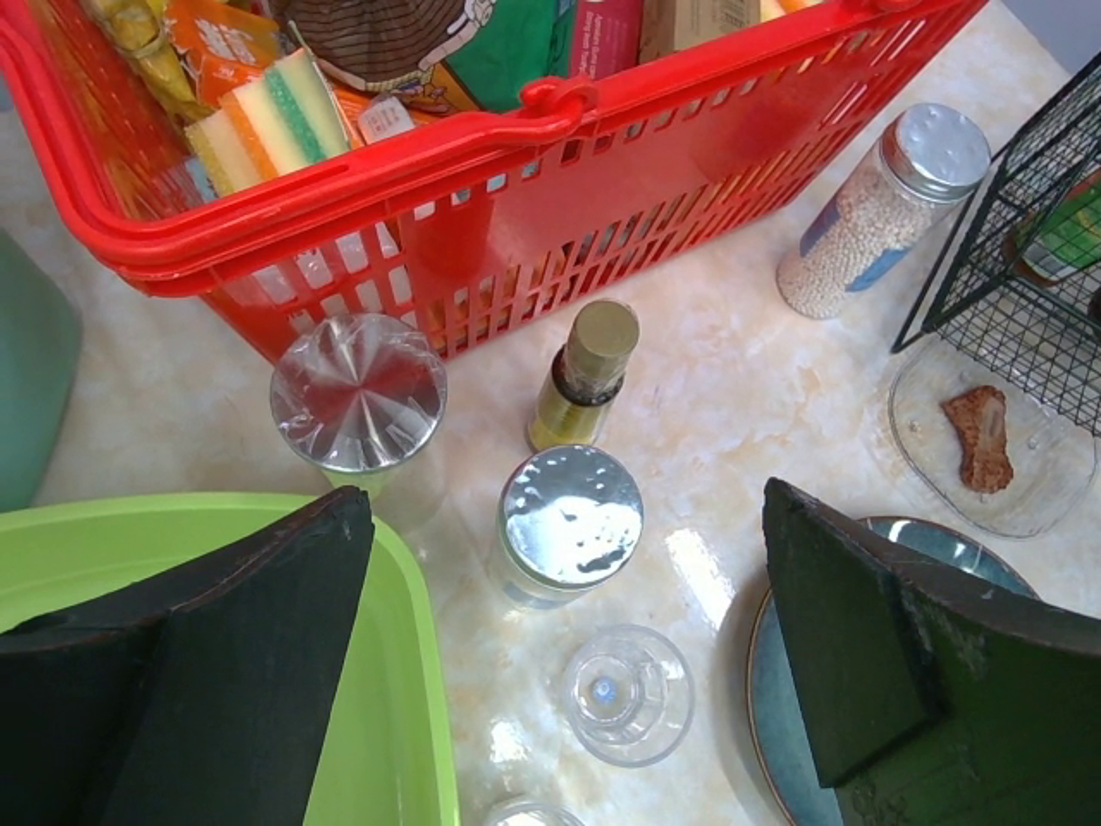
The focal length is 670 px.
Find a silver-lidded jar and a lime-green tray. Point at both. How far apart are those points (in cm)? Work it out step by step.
Silver-lidded jar: at (572, 503), depth ≈ 26.6 cm
Lime-green tray: at (387, 764), depth ≈ 35.1 cm
Offset across the image ≈ 17.7 cm
Depth offset = 35.1 − 26.6 = 8.5 cm
Straight-line distance = √(offset across the image² + depth offset²) = √(17.7² + 8.5²) = 19.6 cm
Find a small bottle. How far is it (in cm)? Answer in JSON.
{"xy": [582, 386], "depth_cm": 31.7}
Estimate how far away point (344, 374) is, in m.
0.267
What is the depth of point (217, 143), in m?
0.290
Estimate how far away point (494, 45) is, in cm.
37.4
